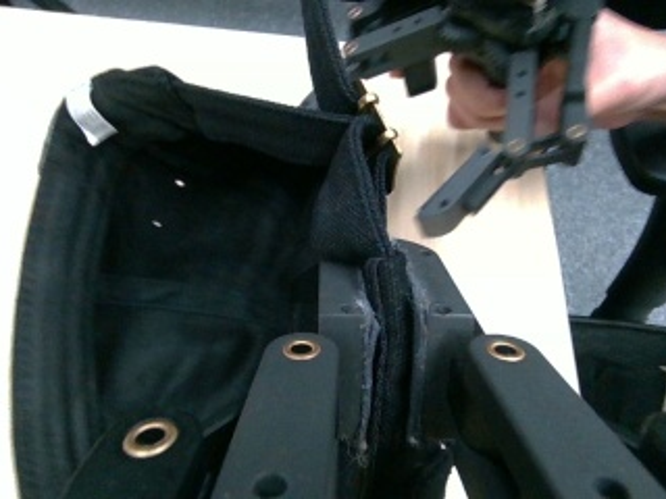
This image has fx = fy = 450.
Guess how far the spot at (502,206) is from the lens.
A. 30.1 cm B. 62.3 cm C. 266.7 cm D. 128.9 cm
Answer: A. 30.1 cm
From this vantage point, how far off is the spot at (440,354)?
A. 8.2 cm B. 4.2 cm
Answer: A. 8.2 cm
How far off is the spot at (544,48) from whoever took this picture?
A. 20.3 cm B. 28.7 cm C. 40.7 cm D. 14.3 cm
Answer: A. 20.3 cm
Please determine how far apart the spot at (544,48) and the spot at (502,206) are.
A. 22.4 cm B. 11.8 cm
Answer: B. 11.8 cm
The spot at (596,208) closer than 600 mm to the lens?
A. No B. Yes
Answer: A. No
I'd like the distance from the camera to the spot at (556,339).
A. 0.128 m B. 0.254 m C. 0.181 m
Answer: B. 0.254 m
